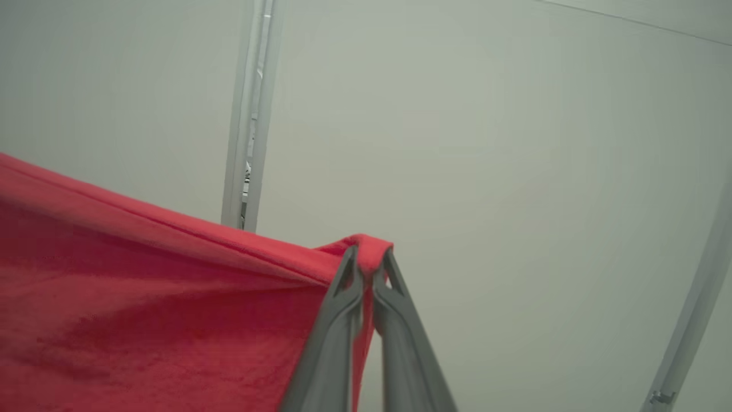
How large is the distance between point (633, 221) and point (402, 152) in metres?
0.47

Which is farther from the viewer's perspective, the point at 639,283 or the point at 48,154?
the point at 48,154

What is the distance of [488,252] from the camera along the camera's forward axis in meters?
0.58

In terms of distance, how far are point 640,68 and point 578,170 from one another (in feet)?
0.70

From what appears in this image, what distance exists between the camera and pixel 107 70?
60.9 cm

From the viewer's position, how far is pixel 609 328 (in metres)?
0.56

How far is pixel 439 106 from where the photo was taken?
0.56 meters

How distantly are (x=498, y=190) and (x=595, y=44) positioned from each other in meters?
0.32

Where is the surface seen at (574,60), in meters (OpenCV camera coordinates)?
(0.392, -0.318, 0.514)

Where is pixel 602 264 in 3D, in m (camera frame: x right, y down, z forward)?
(0.471, 0.070, 0.551)

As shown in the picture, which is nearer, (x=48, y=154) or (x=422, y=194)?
(x=422, y=194)

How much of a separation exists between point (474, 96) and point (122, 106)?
30.10 inches

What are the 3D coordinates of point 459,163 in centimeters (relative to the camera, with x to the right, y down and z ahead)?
(18.8, -13.2, 56.8)

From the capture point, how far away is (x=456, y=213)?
580 millimetres

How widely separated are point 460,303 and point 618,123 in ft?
1.51

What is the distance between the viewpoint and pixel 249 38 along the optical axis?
575mm

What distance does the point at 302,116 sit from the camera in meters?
0.59

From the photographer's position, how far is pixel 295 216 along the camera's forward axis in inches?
24.58

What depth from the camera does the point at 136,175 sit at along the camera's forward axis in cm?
63.5

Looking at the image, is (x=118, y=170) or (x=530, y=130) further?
(x=118, y=170)

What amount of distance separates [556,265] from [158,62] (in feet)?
3.10
